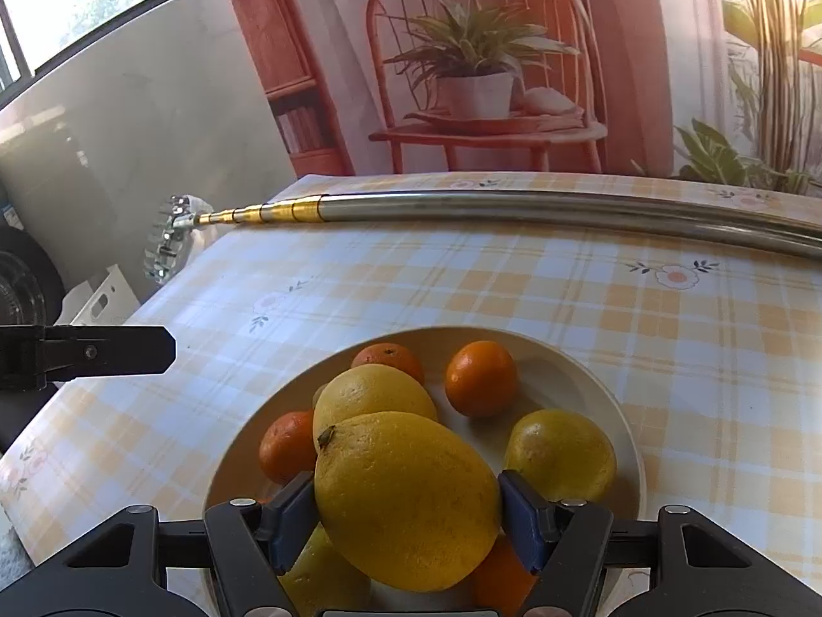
Compared with the lemon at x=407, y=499, is the yellow plaid cloth at x=775, y=386 farther from the camera or closer to it?

Farther

right or left: where does the yellow plaid cloth at x=775, y=386 have to go to get to the washing machine at x=18, y=292?

Left

Looking at the picture, would you say the lemon is left or right of the washing machine at x=18, y=292?

Right

Relative to the yellow plaid cloth at x=775, y=386, is the washing machine at x=18, y=292 up or down in the image?

Up

